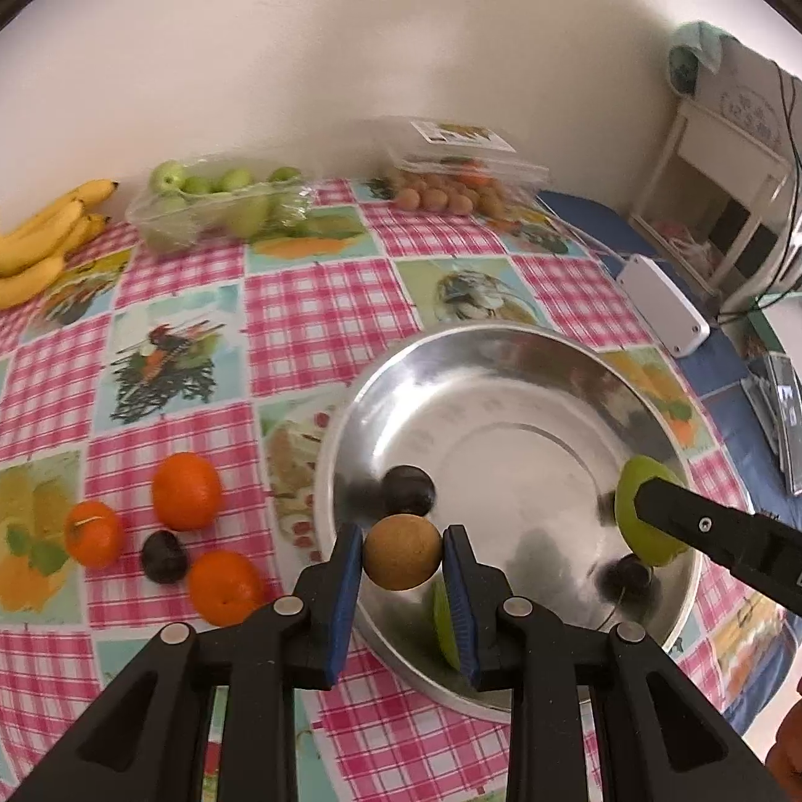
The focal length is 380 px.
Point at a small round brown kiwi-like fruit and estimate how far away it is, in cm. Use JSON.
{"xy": [403, 546], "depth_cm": 10.5}
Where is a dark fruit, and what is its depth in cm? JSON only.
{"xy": [163, 555], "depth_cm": 15.1}
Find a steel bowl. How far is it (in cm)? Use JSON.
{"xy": [522, 430], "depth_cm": 23.4}
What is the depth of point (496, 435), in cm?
23.0
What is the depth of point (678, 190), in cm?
45.3
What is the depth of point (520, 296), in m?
0.303
